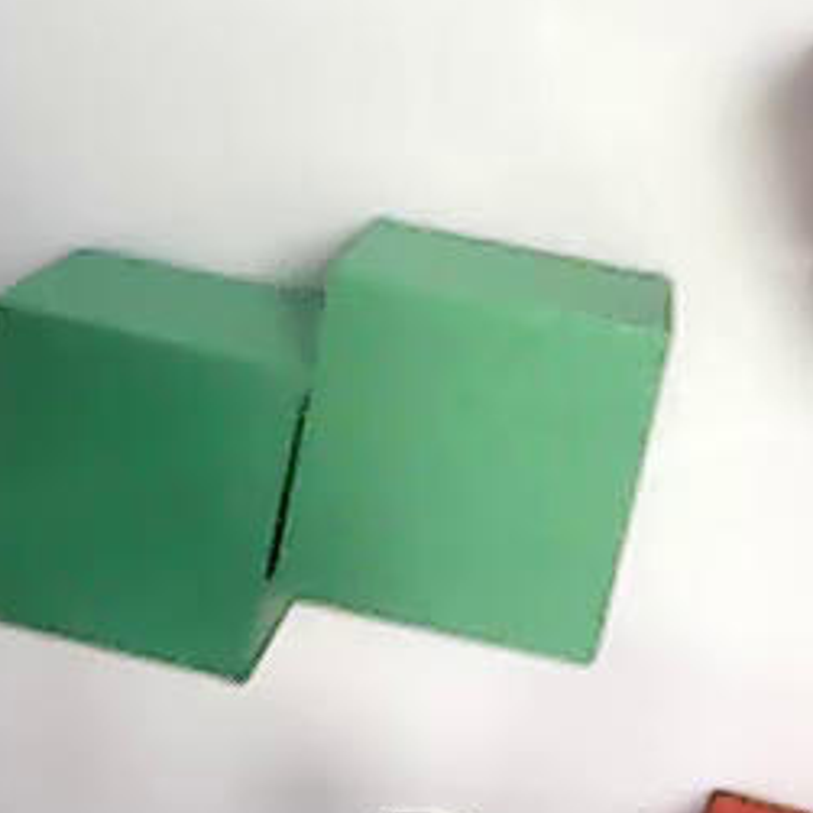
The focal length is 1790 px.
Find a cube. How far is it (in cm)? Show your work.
Position in the image: (487, 380)
Opposite edges: (431, 628), (510, 247)
Span in pixels = sqrt((510 - 431)^2 + (628 - 247)^2) = 389 px
Actual span: about 2.4 cm
Distance from the camera = focal length * actual span / span in pixels = 1790 * 2.4 / 389 = 11.0 cm
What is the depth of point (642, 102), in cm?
10.9
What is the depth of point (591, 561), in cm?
10.3
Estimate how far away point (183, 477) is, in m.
0.11
